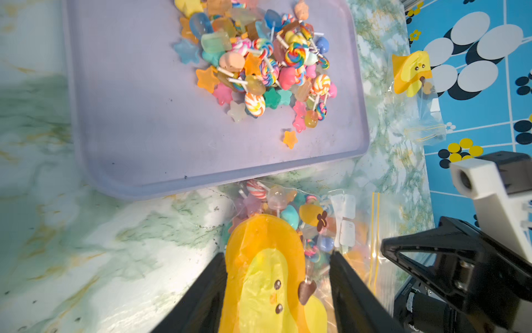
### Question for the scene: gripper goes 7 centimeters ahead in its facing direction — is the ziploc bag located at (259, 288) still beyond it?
nope

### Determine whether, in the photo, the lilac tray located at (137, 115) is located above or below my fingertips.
In the photo, the lilac tray located at (137, 115) is above the fingertips.

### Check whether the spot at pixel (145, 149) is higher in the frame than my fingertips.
Yep.

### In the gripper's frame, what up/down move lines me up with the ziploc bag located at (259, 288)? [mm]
Go 89 millimeters down.

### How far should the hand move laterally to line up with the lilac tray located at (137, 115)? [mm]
Around 111 millimeters to the left.

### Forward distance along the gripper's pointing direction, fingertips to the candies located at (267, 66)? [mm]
Estimated 163 millimeters.

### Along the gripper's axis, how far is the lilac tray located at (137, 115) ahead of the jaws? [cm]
About 8.6 centimeters.

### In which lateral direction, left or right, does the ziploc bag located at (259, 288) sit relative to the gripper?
Confirmed: left.

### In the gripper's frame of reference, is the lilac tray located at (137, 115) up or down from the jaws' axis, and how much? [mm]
Move 48 millimeters up.

